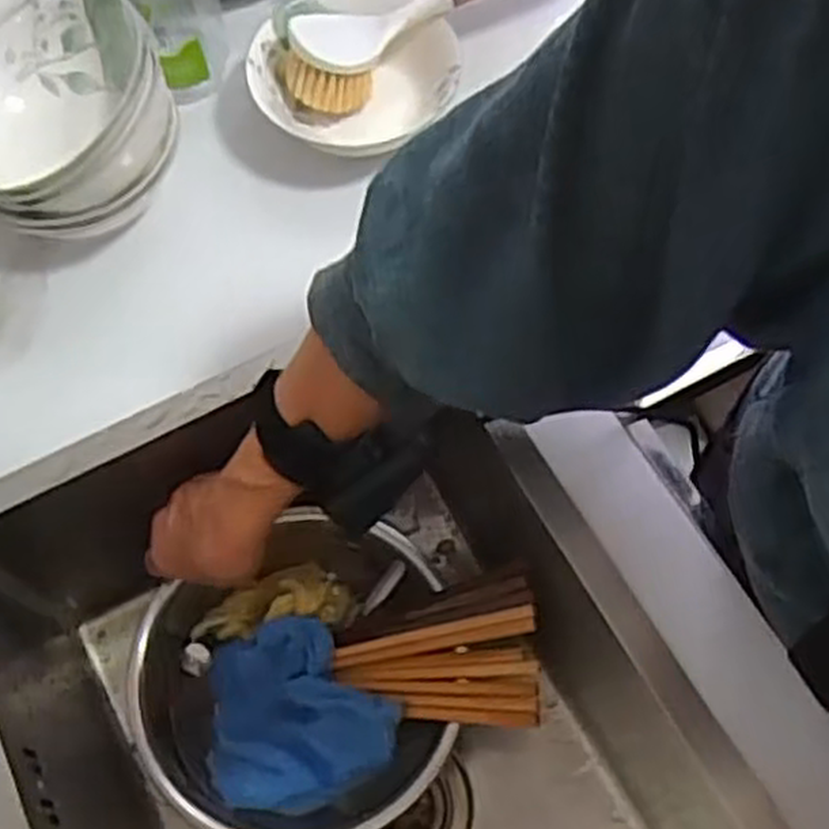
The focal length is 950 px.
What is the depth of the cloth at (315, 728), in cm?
62.1
